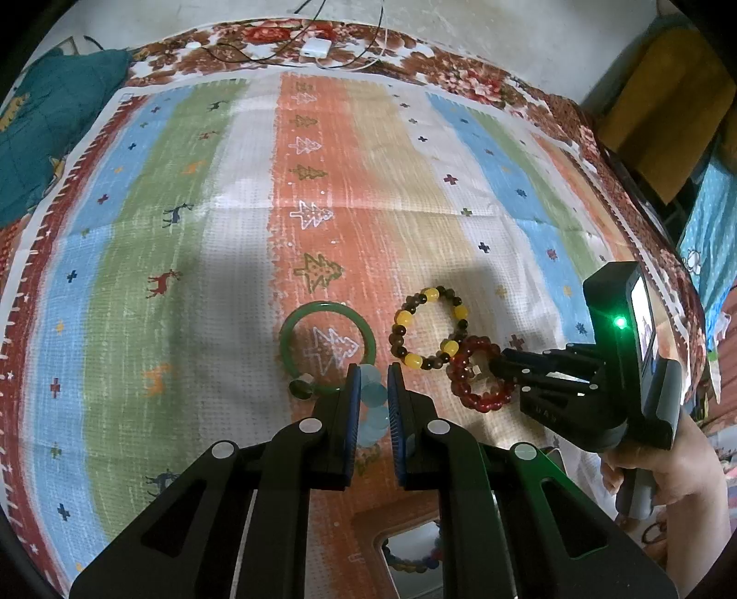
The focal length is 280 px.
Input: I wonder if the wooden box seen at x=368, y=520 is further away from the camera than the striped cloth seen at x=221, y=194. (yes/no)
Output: no
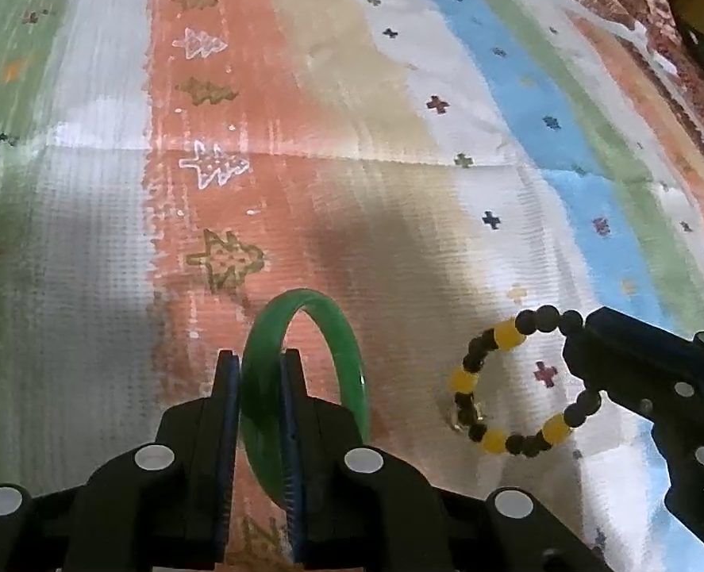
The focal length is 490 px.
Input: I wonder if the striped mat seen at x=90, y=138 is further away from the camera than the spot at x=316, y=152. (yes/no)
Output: no
